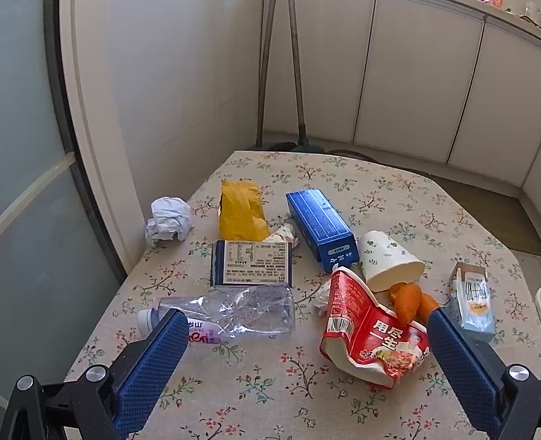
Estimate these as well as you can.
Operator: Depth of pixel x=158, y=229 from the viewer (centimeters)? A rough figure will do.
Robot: 38
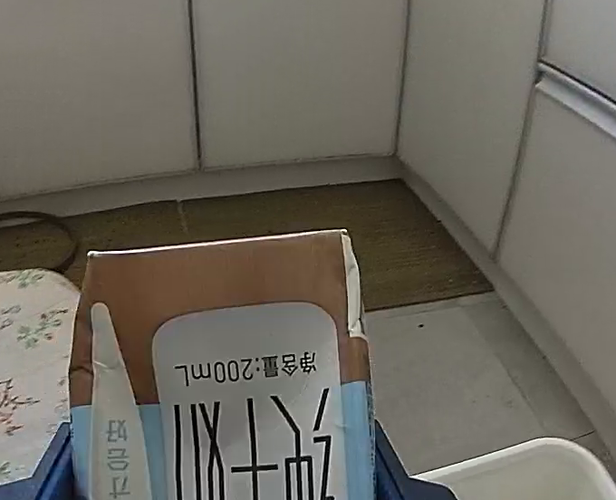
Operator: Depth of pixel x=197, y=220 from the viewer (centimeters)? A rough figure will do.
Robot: 105
